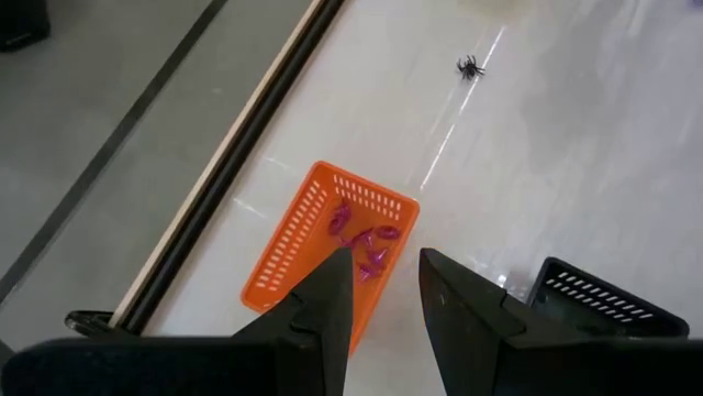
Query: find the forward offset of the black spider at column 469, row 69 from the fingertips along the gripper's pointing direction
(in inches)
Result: 14.1 inches
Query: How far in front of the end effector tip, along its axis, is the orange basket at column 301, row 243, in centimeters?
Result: 24.6 centimeters
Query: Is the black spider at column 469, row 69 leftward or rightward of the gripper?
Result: Right
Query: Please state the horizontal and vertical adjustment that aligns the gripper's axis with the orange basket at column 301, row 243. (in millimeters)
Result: Left 68 millimeters and down 116 millimeters
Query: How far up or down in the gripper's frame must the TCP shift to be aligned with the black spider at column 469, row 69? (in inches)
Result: Up 2.3 inches
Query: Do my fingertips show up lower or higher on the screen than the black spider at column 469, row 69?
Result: Lower
